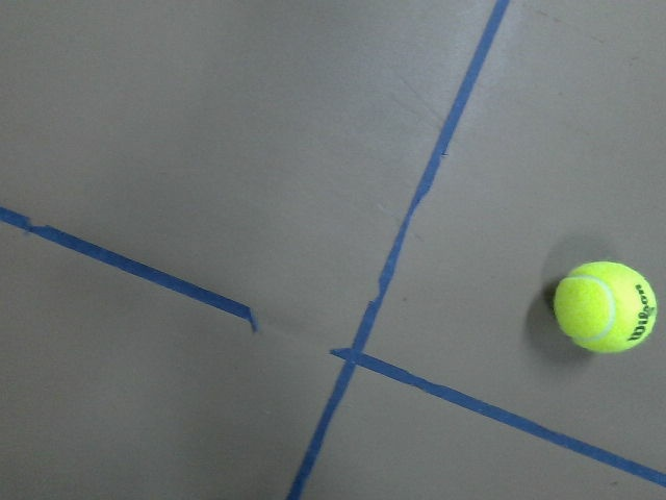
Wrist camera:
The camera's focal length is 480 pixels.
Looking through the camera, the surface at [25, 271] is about 364 millimeters away.
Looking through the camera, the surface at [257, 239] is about 379 millimeters away.
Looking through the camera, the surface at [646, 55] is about 413 millimeters away.
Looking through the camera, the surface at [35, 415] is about 361 millimeters away.
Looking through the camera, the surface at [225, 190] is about 378 millimeters away.
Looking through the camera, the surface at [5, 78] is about 367 millimeters away.
